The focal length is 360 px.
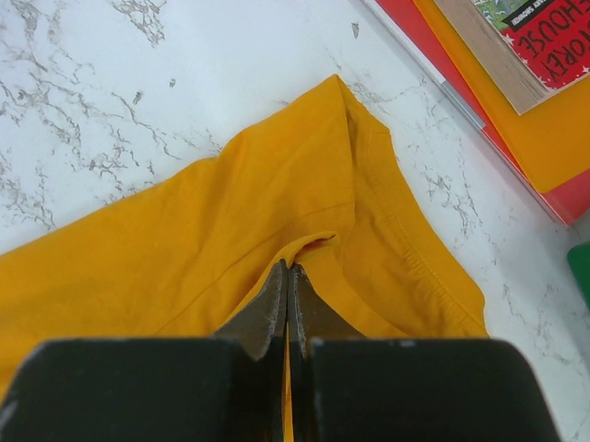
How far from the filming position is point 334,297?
22.3cm

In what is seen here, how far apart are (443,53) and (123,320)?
0.28 metres

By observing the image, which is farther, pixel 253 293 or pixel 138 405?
pixel 253 293

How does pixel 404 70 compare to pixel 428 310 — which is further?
pixel 404 70

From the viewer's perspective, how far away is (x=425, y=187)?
0.836 ft

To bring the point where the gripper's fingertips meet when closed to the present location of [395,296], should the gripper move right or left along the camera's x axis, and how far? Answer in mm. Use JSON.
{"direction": "right", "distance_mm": 70}

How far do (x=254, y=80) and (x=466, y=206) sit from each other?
0.18 meters

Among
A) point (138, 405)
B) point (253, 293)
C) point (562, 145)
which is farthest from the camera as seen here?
point (562, 145)

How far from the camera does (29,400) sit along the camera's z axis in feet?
0.10

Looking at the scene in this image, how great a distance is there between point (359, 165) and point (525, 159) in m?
0.11

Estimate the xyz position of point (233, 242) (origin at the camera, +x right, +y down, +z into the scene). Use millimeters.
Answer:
(-38, 13, 228)

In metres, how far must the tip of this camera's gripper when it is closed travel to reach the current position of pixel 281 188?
0.08

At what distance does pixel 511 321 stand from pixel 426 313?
0.06 metres

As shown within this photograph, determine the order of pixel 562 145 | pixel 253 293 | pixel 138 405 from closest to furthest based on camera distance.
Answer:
pixel 138 405, pixel 253 293, pixel 562 145

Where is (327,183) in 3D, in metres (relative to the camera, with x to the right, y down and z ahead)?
(0.021, -0.024, 0.224)

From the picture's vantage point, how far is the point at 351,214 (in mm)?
228

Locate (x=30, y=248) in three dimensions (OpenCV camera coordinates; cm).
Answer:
(-16.8, 1.7, 22.8)

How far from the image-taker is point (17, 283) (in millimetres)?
223

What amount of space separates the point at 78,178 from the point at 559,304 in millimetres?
342

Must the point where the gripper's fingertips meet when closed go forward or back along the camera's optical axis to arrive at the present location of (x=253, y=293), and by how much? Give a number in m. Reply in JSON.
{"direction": "forward", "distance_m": 0.074}

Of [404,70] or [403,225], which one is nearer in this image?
[403,225]

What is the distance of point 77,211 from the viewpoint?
24.0cm

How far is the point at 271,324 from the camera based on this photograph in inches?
3.36

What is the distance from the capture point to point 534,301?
246 millimetres

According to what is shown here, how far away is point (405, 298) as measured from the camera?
0.780 feet

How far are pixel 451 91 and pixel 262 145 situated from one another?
0.14 m

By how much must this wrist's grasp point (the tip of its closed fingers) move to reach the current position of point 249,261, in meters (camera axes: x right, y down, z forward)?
(-0.025, 0.004, 0.075)
